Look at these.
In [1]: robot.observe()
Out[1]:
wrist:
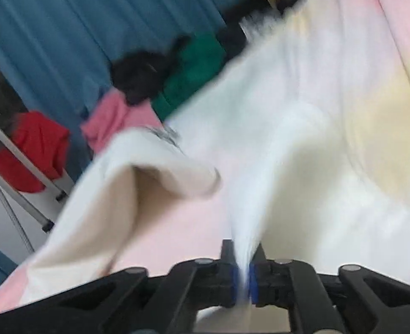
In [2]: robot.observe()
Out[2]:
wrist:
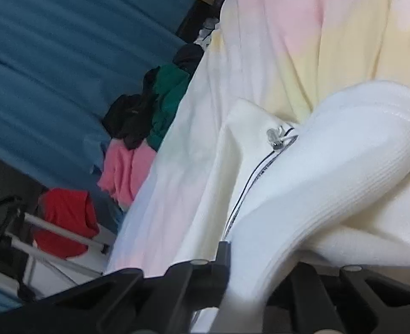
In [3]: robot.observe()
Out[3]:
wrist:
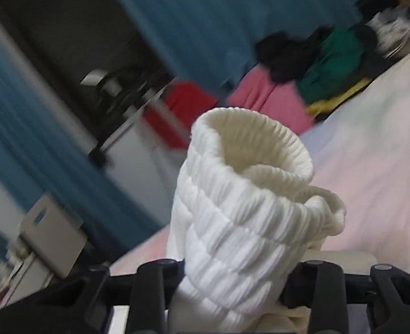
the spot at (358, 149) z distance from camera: 494 millimetres.
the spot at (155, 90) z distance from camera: 1417 millimetres.
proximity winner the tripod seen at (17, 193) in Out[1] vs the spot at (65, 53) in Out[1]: The tripod seen at (17, 193) in Out[1].
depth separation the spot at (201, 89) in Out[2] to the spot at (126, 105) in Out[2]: 817 millimetres.
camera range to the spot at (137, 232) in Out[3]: 2114 millimetres.
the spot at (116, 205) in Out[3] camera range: 2034 millimetres.
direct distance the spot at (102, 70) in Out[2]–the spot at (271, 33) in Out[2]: 1308 millimetres.
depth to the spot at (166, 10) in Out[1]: 1335 millimetres.
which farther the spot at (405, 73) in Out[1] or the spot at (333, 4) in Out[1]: The spot at (333, 4) in Out[1].
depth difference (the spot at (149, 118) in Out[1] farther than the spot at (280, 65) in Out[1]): 733 millimetres.
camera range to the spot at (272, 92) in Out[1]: 308 millimetres.
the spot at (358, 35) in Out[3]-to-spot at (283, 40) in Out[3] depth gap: 364 millimetres.
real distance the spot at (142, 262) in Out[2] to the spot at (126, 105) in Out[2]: 983 millimetres.
